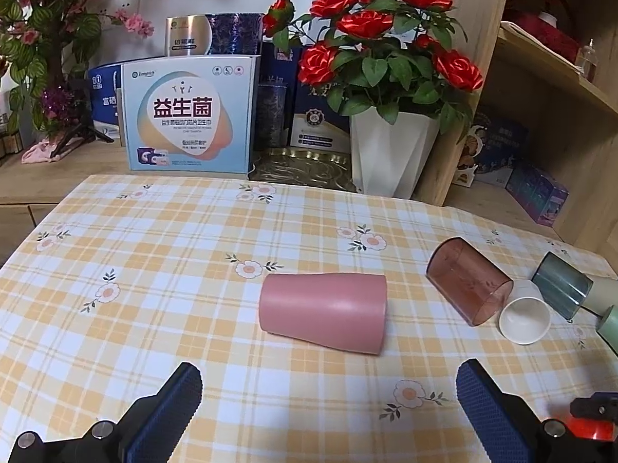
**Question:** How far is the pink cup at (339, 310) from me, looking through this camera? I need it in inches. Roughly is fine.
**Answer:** I'd say 10 inches.

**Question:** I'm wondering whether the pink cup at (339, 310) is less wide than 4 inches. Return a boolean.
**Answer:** true

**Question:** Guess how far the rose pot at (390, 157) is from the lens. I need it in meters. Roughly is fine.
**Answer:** Close to 0.50 meters.

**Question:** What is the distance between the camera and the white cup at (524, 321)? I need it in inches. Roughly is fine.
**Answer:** That's 13 inches.

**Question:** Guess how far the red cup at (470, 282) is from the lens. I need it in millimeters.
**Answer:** Around 323 millimeters.

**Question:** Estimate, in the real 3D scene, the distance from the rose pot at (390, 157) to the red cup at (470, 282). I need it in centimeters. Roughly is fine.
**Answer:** About 28 centimeters.

